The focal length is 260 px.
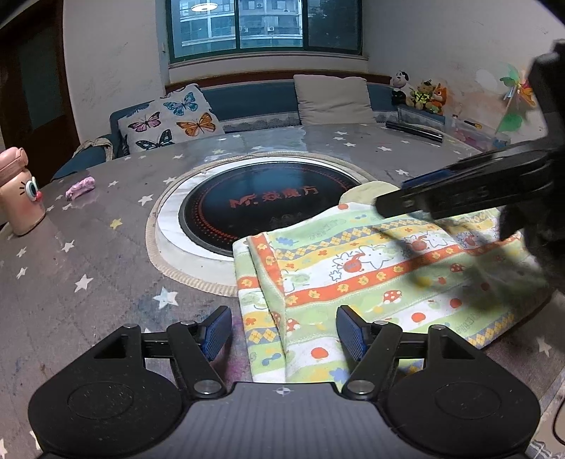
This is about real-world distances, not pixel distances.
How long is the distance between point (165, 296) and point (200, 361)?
0.456 ft

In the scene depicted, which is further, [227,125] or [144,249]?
[227,125]

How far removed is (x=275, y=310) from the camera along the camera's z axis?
0.169 meters

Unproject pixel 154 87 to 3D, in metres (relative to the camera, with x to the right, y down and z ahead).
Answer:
(-0.969, -1.190, 1.486)

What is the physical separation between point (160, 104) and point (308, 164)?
4.870 feet

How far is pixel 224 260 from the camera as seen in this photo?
0.230 m

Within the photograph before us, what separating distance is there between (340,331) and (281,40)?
114.16 inches

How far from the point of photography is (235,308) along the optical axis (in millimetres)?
184

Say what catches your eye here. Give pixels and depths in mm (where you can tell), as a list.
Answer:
- small pink crumpled scrap (81,188): 362 mm
- folded patterned towelling cloth (381,278): 179 mm
- pink cartoon-faced bottle (21,192)
- round grey desk (88,268): 218 mm
- round black induction hob (268,208): 299 mm

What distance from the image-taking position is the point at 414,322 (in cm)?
14.6

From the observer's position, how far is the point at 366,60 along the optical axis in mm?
2242

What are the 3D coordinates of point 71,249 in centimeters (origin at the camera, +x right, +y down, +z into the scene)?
(-26.4, 0.1, 24.5)

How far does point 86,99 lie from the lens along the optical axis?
1303 millimetres

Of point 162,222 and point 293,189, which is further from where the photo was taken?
point 293,189

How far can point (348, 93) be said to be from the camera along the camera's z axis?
5.450 feet

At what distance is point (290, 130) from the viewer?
560 mm

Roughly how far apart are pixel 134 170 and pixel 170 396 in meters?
0.493

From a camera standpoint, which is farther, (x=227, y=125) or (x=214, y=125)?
(x=227, y=125)
